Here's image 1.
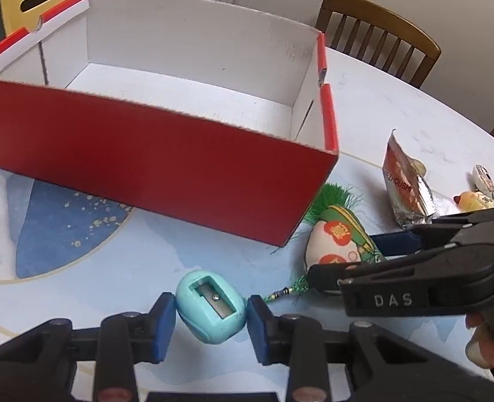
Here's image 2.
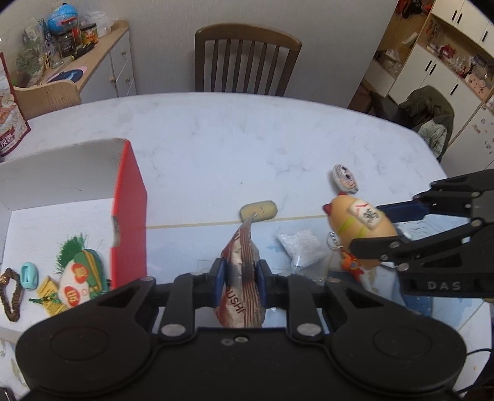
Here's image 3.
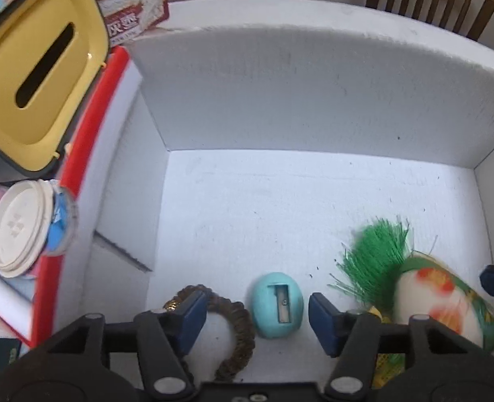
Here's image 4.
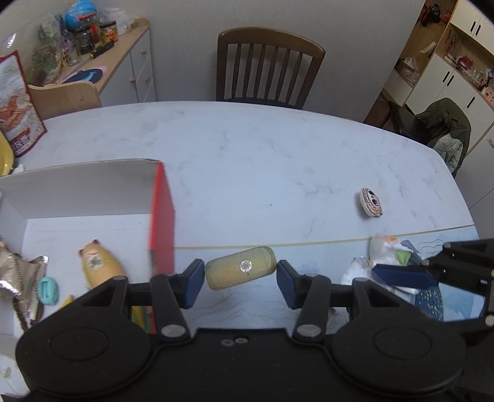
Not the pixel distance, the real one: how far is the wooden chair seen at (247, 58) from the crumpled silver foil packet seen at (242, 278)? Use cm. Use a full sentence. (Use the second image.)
The segment joining the wooden chair seen at (247, 58) and the crumpled silver foil packet seen at (242, 278) has a length of 105.0 cm.

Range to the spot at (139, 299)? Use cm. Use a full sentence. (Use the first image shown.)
From the look of it, the spot at (139, 299) is 21.7 cm from the camera.

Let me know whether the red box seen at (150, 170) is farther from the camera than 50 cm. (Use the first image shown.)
no

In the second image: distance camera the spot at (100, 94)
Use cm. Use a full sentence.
The camera's distance to the spot at (100, 94) comes out to 52.7 cm.

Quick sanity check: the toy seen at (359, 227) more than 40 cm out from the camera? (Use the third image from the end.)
no

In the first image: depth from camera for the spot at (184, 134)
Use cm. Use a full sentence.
The depth of the spot at (184, 134) is 19.3 cm.

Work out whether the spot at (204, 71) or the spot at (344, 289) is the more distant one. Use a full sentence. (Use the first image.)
Between the spot at (204, 71) and the spot at (344, 289), the greater distance from the camera belongs to the spot at (204, 71).

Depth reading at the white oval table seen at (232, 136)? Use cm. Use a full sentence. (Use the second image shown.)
Looking through the camera, the white oval table seen at (232, 136) is about 39.7 cm away.

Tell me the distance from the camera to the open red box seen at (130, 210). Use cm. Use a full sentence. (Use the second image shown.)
Looking through the camera, the open red box seen at (130, 210) is about 21.9 cm away.

